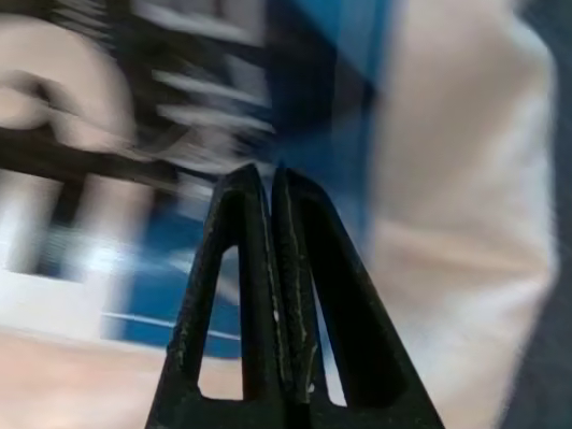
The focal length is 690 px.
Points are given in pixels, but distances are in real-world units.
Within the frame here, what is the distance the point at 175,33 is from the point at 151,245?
4.4cm

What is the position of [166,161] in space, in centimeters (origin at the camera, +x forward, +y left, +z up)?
(13.2, 2.4, 1.0)

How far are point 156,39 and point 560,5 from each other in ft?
0.238

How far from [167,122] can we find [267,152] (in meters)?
0.019

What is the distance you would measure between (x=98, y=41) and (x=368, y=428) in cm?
7.8

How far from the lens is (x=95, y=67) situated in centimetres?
12.1

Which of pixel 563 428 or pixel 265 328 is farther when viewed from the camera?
pixel 563 428

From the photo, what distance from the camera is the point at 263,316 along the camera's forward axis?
0.096m

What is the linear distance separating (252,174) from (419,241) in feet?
0.122

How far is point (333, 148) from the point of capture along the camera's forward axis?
128mm

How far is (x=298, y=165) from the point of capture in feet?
0.420

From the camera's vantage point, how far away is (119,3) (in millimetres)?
113

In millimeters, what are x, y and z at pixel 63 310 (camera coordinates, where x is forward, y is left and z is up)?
(137, 46, -20)

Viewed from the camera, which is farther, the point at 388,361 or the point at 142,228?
the point at 142,228

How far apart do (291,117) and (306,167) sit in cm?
1.0

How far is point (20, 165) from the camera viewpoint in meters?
0.137

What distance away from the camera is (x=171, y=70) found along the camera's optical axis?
0.392ft

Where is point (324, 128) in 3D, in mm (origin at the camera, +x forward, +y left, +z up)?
(126, -6, 16)

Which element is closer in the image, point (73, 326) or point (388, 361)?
point (388, 361)

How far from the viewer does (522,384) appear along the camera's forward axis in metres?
0.147

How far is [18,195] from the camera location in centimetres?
13.7
